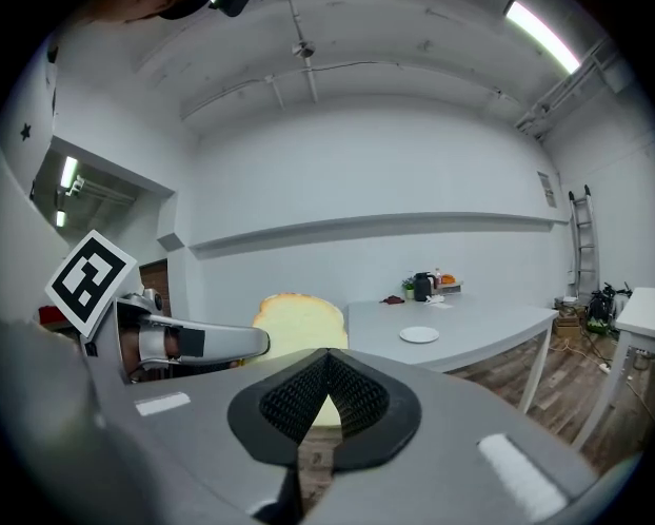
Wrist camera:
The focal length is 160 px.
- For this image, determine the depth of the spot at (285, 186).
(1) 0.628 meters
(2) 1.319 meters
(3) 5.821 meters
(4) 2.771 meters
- (2) 1.319 meters
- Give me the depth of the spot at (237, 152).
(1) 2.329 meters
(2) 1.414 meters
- (2) 1.414 meters
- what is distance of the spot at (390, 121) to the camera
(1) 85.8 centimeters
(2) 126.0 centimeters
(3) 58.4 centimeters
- (2) 126.0 centimeters
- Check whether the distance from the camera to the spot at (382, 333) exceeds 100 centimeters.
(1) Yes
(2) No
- (2) No
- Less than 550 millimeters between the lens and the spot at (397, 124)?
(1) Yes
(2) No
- (2) No
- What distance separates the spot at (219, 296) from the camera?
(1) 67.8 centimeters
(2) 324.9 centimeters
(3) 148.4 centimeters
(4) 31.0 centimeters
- (3) 148.4 centimeters
